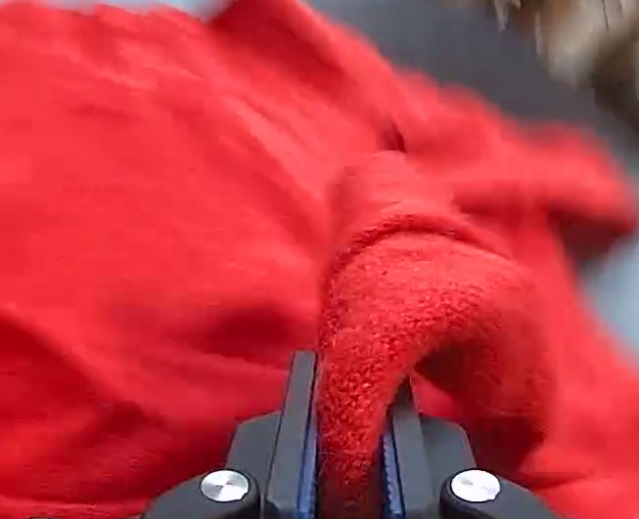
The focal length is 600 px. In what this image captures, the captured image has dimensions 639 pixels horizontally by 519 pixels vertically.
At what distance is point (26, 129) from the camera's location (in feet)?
0.695

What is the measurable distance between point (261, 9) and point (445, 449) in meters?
0.303

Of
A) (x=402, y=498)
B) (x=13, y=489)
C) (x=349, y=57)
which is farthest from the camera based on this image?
(x=349, y=57)

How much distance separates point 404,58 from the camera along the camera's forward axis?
0.466 m

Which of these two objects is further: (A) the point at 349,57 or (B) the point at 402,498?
(A) the point at 349,57

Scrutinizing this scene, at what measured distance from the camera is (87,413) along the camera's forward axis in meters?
0.151

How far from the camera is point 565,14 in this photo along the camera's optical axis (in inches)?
71.78

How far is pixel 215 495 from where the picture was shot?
0.253ft

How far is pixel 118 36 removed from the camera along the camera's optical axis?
27.6cm

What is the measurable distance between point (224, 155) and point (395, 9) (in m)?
0.349

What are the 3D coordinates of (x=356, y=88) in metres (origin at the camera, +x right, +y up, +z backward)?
(0.021, 0.099, -0.339)

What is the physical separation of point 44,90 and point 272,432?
0.200 meters

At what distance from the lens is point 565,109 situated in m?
0.588

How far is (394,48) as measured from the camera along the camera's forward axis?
468 mm

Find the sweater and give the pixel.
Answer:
[66, 230]

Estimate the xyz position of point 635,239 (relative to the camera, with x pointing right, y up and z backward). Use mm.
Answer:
(283, 13, -488)

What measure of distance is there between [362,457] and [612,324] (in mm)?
349

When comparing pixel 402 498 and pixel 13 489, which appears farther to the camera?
pixel 13 489
